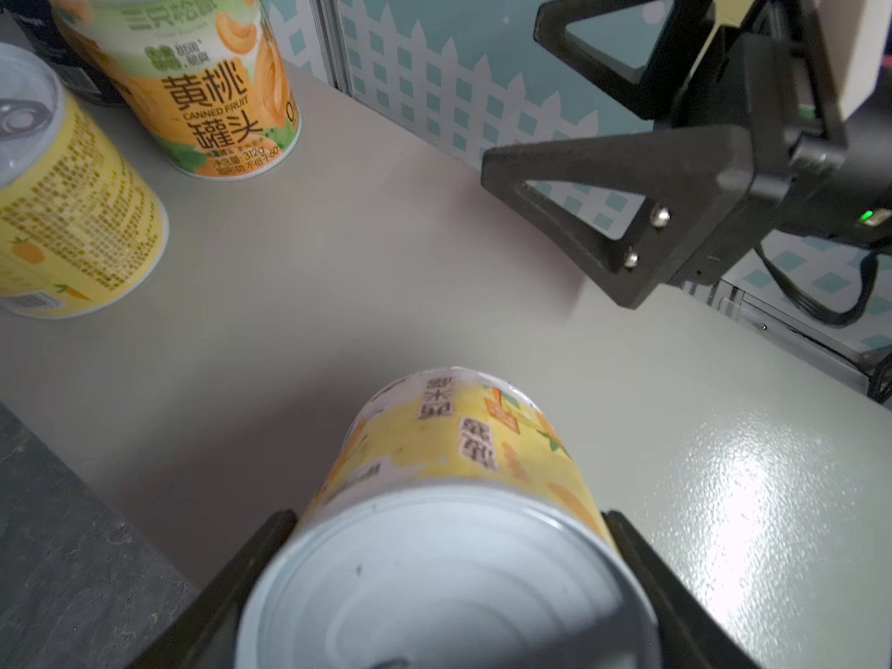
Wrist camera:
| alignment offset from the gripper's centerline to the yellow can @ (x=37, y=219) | Left by 13.7 centimetres / up by 6.0 centimetres. |
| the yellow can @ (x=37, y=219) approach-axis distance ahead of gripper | 6.7 centimetres. |
